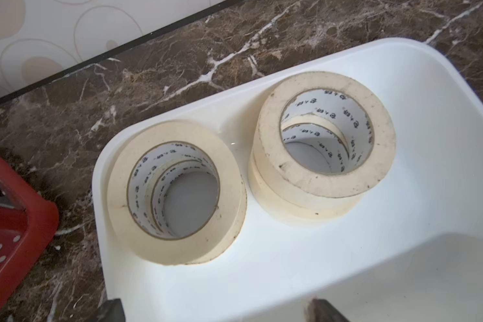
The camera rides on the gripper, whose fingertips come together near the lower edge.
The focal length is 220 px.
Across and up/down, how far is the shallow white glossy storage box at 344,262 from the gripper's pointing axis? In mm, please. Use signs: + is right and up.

[137, -84]

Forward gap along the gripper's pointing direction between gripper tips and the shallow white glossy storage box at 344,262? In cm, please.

11.1

